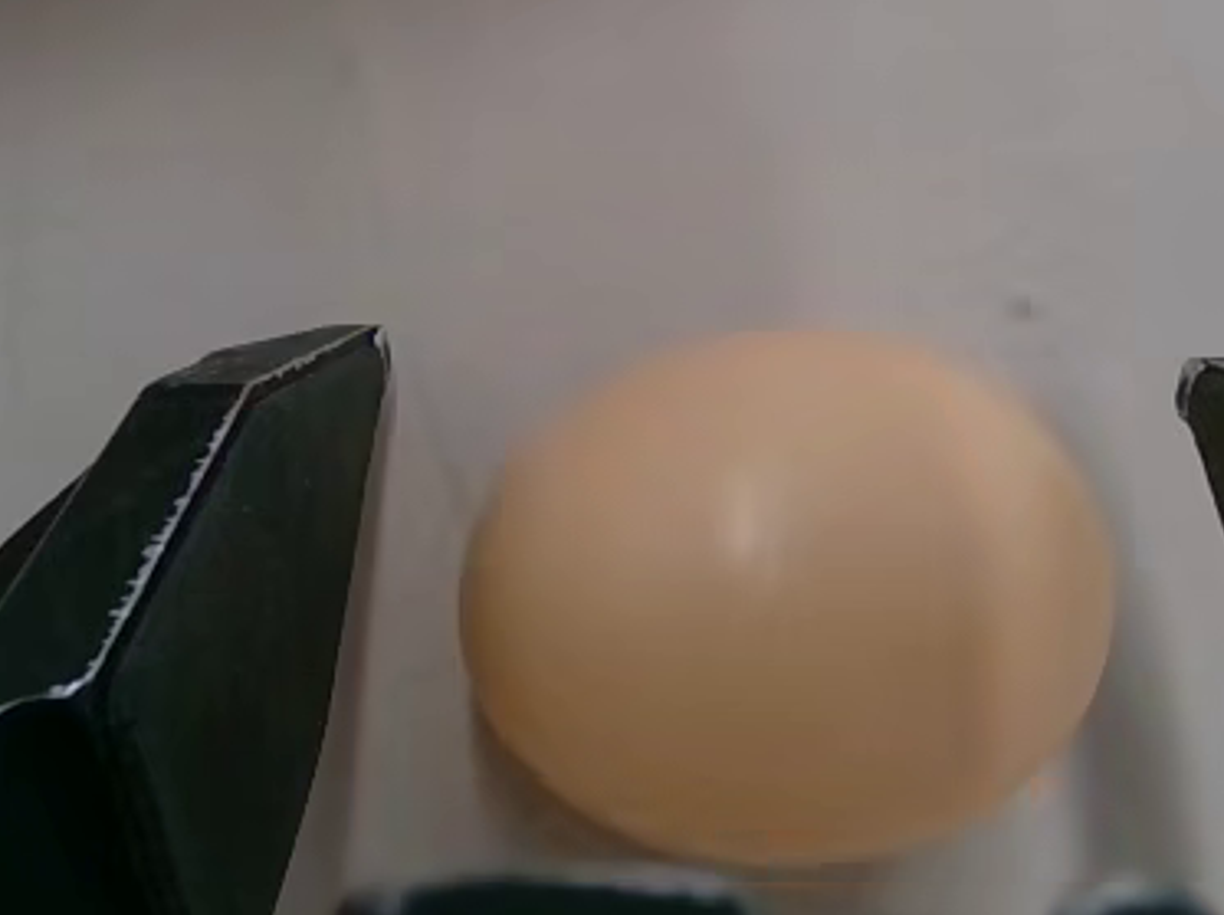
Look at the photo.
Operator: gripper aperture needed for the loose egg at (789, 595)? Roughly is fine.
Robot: 5 cm or so.
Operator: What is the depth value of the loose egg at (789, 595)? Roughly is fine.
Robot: 8 cm.
